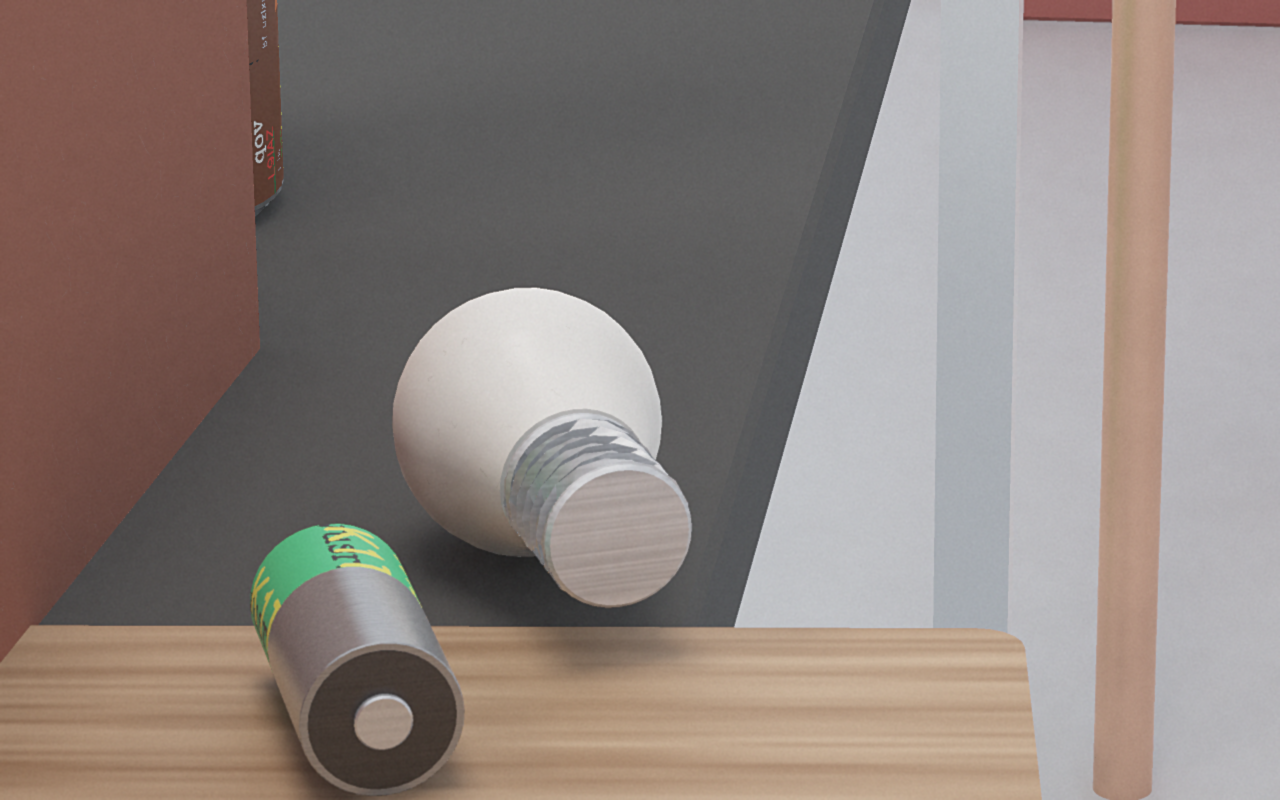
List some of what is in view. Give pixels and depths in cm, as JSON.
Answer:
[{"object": "battery", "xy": [356, 660], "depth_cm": 75.8}]

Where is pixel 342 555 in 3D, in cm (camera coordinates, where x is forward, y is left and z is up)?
(79.0, 4.8, -2.5)

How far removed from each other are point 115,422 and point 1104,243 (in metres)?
2.241

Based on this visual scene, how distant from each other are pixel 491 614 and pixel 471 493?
0.022 meters

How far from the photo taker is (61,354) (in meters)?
0.838

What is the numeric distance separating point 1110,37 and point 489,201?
97.89 inches

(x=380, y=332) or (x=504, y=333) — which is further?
(x=380, y=332)

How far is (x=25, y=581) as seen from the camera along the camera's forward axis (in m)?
0.827

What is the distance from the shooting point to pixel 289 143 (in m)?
1.082

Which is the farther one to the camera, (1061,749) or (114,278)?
(1061,749)

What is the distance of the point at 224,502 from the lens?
88.6cm

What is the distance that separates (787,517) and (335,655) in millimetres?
1905

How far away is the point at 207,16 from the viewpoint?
911mm

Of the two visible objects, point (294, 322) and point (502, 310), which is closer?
point (502, 310)

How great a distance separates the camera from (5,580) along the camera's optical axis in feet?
2.678

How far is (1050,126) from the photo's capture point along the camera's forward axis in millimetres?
3301

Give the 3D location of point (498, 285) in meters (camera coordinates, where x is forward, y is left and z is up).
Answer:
(0.994, 0.028, 0.023)

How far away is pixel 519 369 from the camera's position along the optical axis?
32.70 inches
